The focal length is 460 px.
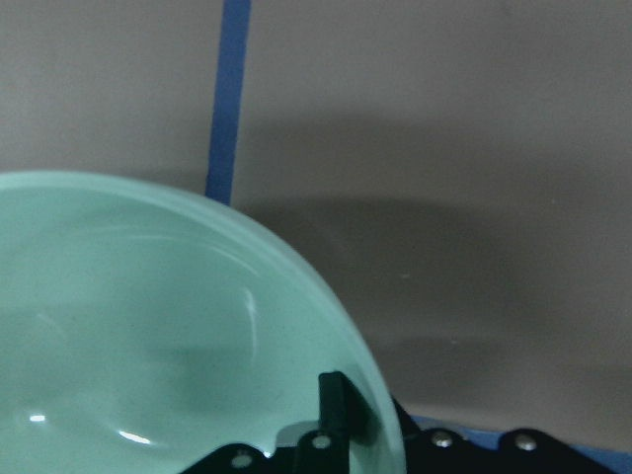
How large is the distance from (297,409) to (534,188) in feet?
0.38

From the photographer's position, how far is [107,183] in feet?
0.54

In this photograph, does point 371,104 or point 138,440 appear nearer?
point 371,104

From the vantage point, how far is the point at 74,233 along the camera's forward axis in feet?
0.55

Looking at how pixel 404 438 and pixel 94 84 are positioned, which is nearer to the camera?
pixel 404 438

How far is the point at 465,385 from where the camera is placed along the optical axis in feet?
0.56

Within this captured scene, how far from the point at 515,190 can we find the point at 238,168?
97 millimetres

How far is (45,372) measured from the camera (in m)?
0.18

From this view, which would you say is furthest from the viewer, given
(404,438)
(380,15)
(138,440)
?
(138,440)

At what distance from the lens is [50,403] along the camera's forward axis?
178 mm

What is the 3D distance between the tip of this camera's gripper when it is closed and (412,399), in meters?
0.03

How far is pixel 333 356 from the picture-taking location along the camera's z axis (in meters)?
0.16

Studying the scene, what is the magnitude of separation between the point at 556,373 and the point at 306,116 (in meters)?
0.13

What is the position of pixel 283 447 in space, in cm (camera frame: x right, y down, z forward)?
(-0.9, 5.5, 12.0)

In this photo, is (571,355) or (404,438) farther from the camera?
(571,355)

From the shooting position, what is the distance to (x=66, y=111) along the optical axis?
168 mm

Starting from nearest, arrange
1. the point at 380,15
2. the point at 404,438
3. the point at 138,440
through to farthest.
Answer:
the point at 404,438 → the point at 380,15 → the point at 138,440

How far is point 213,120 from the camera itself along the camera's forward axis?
0.16 m

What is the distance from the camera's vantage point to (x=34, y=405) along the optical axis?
17.6 cm

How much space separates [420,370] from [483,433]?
34 millimetres

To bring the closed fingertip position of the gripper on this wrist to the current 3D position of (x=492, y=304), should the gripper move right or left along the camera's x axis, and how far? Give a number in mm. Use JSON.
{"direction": "right", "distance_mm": 50}

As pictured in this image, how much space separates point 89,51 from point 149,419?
5.56 inches

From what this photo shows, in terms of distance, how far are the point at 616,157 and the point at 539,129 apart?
2.7cm

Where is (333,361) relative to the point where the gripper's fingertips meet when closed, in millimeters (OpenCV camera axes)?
(-7, -13, 4)

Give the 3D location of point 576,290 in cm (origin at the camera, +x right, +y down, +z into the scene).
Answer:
(9.0, 1.8, 16.0)

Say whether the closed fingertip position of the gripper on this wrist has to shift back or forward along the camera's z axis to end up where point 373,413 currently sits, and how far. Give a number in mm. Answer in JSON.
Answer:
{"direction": "back", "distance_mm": 25}

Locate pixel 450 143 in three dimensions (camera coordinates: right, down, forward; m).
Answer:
(0.045, -0.033, 0.157)
